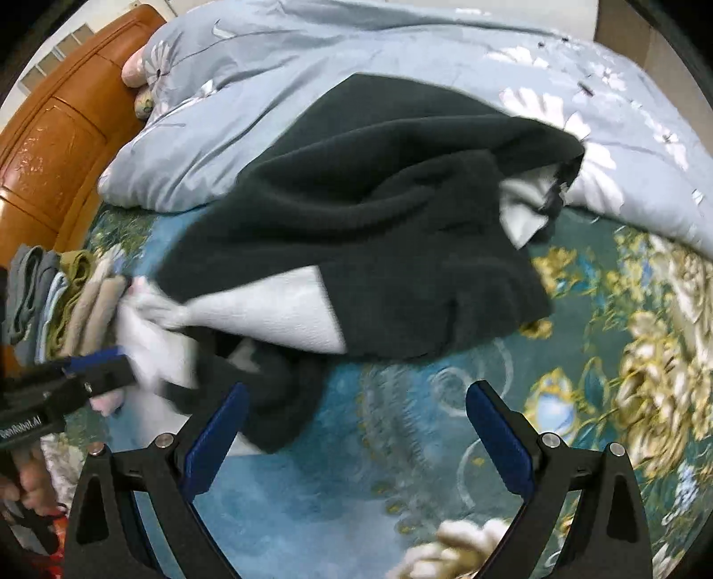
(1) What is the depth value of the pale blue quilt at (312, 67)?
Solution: 0.345 metres
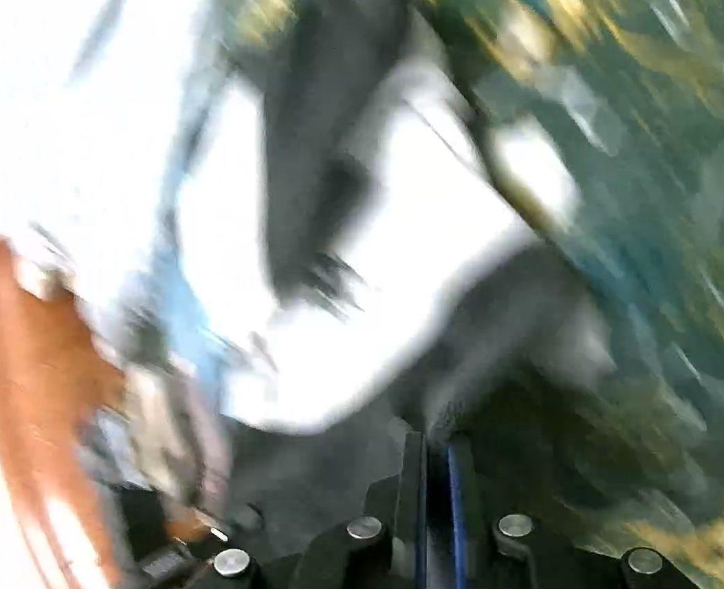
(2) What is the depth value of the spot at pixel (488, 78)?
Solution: 0.196 metres
